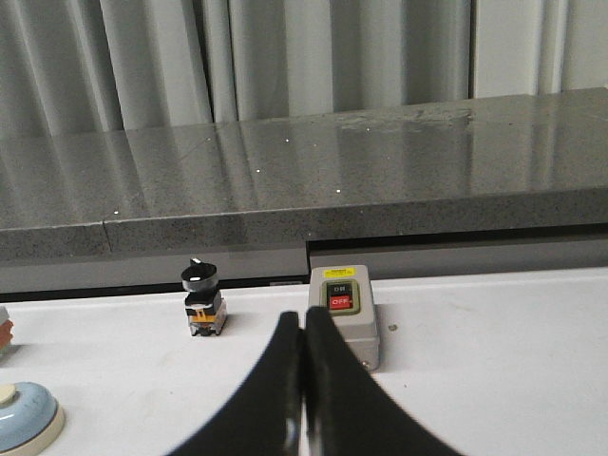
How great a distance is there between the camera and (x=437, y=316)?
45.4 cm

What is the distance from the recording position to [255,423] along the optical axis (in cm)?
6.8

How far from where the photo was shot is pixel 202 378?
1.334 feet

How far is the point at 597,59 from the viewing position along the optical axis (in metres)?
0.993

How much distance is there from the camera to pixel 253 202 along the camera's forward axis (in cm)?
53.3

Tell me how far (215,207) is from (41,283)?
0.783 ft

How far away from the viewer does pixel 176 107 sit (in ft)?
3.569

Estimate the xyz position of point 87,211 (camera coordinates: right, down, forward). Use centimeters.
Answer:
(-25.5, -0.7, 56.3)

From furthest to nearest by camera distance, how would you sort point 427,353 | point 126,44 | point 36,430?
point 126,44 > point 427,353 > point 36,430

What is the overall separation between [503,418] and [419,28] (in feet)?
2.861

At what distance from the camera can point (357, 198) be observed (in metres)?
0.511

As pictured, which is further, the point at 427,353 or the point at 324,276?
the point at 324,276

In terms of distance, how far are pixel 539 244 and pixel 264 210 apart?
0.976 feet

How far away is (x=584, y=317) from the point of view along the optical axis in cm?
43.1

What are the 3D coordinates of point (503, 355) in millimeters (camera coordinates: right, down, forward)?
(169, 116, 395)

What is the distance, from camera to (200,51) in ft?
3.463

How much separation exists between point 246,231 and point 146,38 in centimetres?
74.5

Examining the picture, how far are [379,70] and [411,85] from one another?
3.20 inches

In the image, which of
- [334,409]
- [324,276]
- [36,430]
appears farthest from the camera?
[324,276]

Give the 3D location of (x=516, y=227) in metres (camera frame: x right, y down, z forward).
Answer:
(0.222, 0.011, 0.486)

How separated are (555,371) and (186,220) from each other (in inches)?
14.67

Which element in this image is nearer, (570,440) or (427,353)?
(570,440)

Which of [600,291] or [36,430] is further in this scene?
[600,291]
